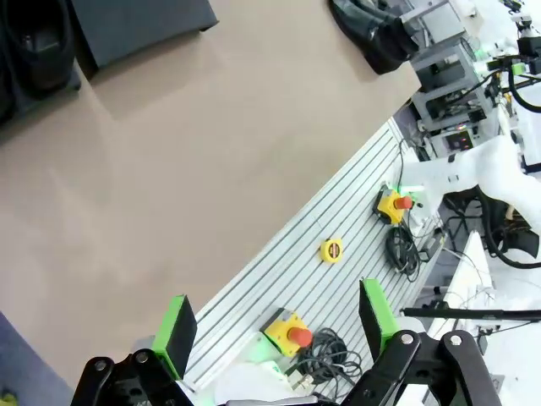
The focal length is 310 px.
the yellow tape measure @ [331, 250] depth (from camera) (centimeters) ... 75
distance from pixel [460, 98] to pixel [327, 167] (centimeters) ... 248
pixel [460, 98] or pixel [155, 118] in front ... pixel [155, 118]
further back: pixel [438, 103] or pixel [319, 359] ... pixel [438, 103]
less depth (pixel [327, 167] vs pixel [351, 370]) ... pixel [327, 167]
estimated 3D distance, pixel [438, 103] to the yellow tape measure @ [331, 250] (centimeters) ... 243
